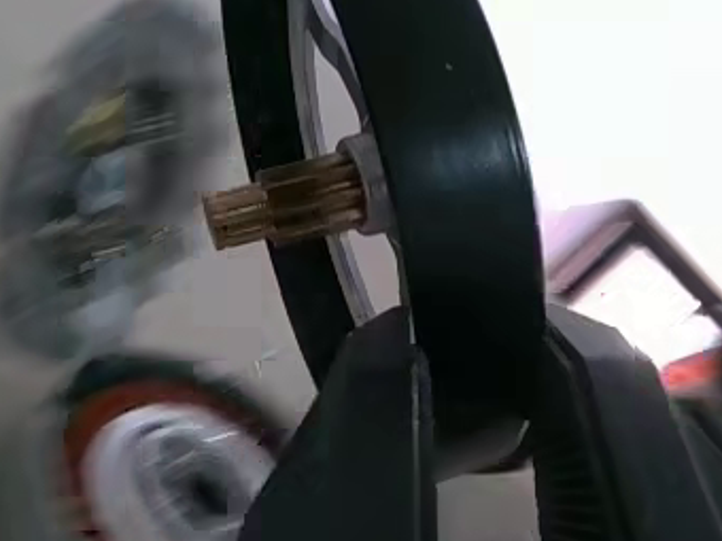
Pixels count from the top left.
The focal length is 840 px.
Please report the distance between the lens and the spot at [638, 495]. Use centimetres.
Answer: 6.3 cm
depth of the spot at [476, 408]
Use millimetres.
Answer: 89 mm
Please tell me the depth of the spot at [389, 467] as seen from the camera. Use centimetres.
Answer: 6.6 cm
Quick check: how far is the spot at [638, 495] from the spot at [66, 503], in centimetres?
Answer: 16.2 cm
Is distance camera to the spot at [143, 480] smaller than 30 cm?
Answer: Yes
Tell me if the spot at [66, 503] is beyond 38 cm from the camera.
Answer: No
